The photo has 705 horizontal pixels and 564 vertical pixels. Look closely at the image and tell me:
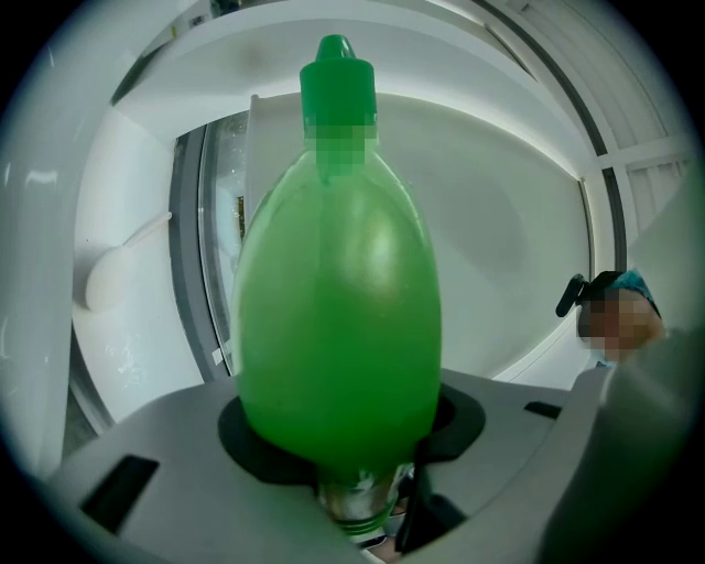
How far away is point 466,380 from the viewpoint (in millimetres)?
61

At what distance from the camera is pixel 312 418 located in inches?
1.91

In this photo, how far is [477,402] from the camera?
47mm

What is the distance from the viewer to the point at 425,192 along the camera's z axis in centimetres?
18.2

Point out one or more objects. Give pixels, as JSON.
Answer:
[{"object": "bottle", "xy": [343, 308]}]
